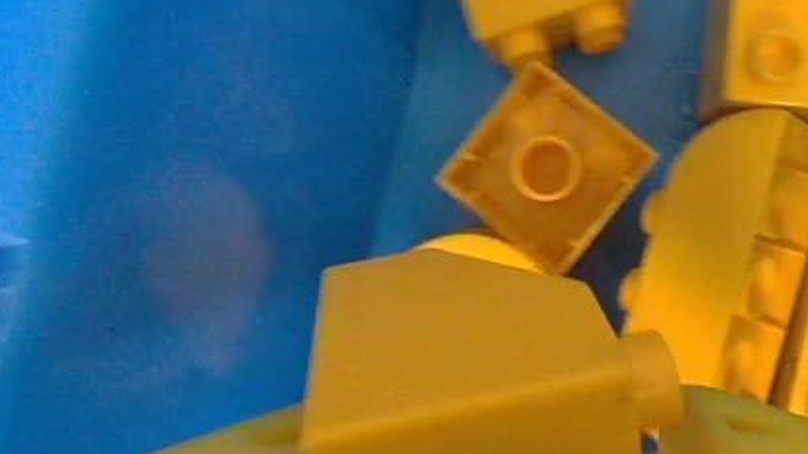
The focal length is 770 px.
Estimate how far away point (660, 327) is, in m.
0.14
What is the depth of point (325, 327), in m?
0.08
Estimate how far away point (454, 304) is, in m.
0.08
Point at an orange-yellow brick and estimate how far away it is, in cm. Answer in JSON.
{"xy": [470, 421], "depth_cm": 6.6}
